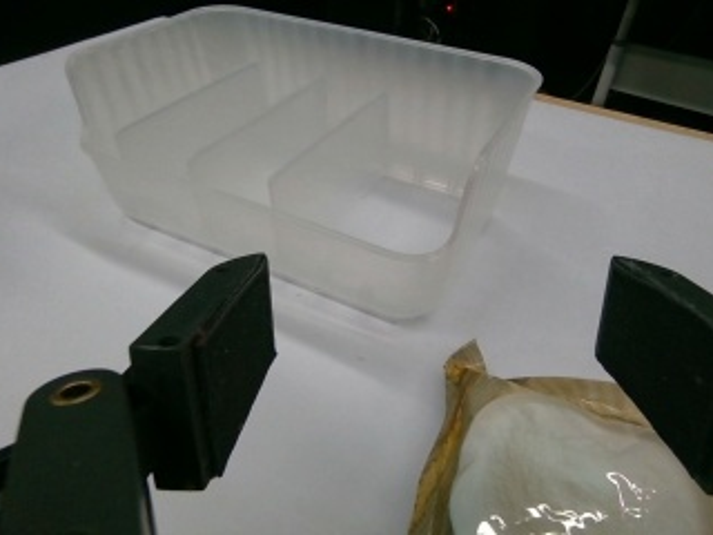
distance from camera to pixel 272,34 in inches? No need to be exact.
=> approximately 13 inches
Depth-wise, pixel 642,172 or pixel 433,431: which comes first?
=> pixel 433,431
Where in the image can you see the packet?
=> 547,469
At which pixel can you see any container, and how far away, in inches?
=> 301,157, 10 inches
